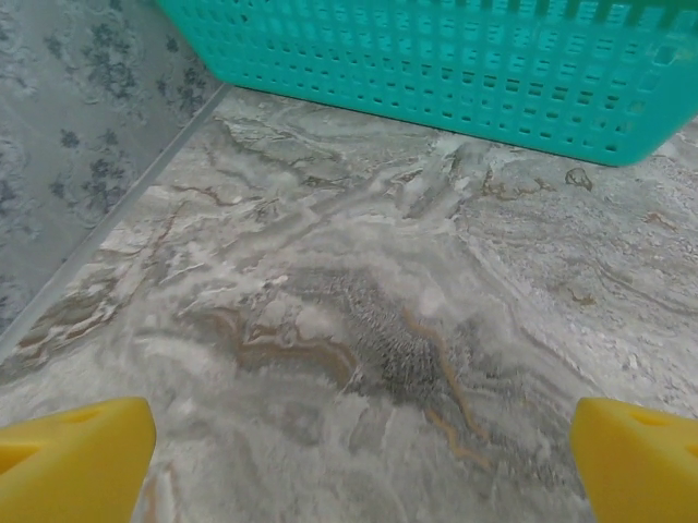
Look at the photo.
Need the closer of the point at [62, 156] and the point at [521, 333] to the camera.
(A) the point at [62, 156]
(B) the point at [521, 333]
(B)
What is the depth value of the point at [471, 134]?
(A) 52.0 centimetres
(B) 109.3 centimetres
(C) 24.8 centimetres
(C)
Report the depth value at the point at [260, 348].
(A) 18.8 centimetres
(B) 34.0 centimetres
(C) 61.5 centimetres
(A)
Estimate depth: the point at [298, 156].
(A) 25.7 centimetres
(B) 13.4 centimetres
(A)
